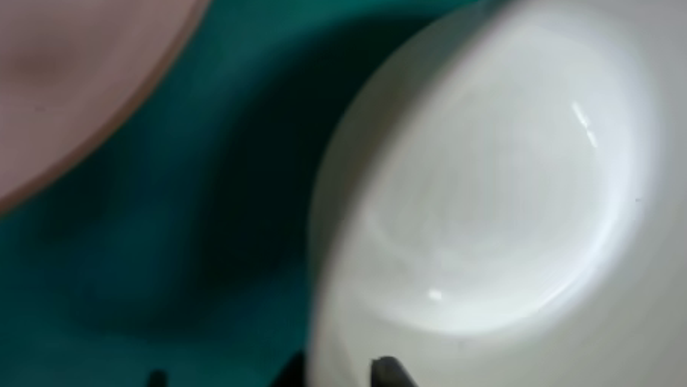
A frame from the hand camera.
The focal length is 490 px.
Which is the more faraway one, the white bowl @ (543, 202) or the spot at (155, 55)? the white bowl @ (543, 202)
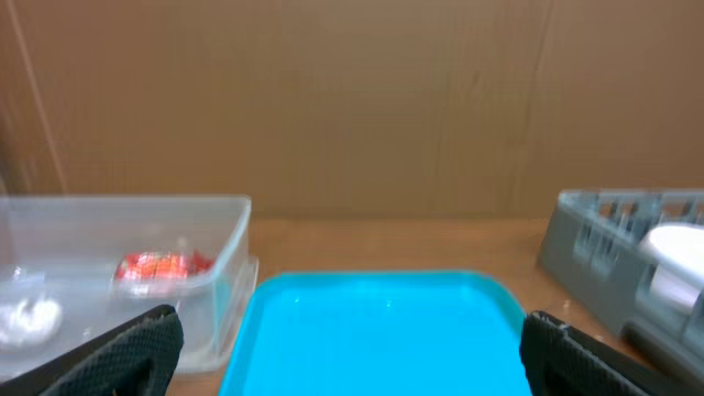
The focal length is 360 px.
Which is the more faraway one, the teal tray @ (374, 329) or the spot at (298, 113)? the spot at (298, 113)
